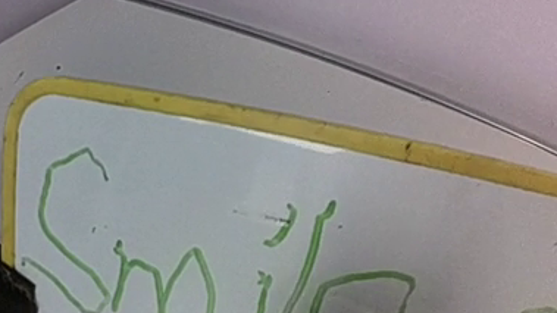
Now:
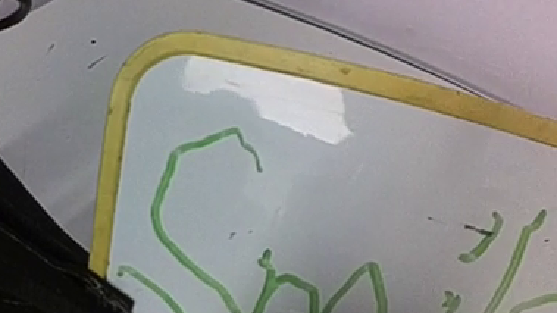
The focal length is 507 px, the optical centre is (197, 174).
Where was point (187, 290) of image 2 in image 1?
[69, 274]
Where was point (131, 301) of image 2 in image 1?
[33, 285]
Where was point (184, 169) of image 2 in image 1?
[57, 181]
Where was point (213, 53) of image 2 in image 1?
[68, 92]
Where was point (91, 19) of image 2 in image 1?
[58, 47]
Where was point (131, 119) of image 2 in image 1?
[20, 145]
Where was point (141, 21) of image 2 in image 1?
[103, 46]
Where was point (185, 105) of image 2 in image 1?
[53, 132]
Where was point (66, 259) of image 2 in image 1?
out of view
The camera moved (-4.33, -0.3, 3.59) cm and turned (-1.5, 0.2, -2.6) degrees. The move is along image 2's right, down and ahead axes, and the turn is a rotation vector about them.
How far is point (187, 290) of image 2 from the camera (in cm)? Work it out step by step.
In image 1: (69, 274)
Lens distortion: small
With the camera's turn undone = (69, 274) rotated by (1.5, -0.2, 2.6) degrees = (64, 254)
Shift in x = 64 - 187 = -123 px
Pixels from centre = 64 - 197 = -133 px
Depth = (focal length · move right - pixels from centre · move ahead) / shift = (507 · (-4.33) - (-133) · 3.59) / (-123) = (-2195.31 - (-477.47)) / (-123) = -1717.84 / (-123) = 14.0 cm
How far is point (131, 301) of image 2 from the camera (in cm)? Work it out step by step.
In image 1: (33, 285)
Lens distortion: too large to triangulate
Depth ≈ 13.9 cm
